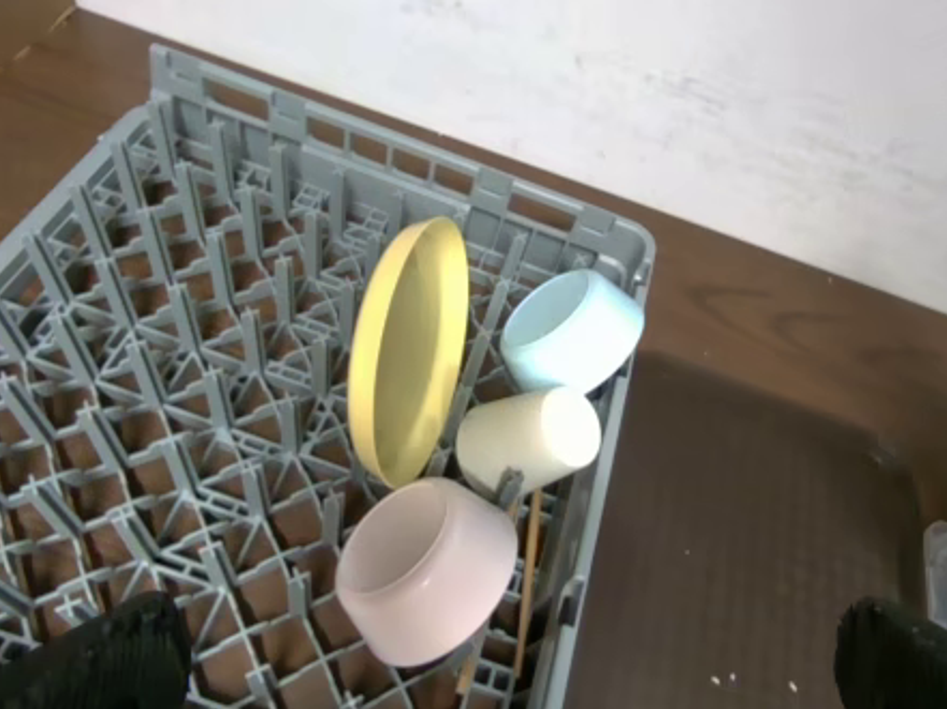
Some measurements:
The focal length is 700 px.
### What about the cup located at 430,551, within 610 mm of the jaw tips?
yes

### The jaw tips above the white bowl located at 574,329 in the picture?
no

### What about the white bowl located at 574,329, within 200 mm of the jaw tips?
no

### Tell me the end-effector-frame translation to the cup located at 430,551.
41 mm left, 187 mm down, 245 mm forward

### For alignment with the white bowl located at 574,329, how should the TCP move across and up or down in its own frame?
51 mm right, 112 mm down

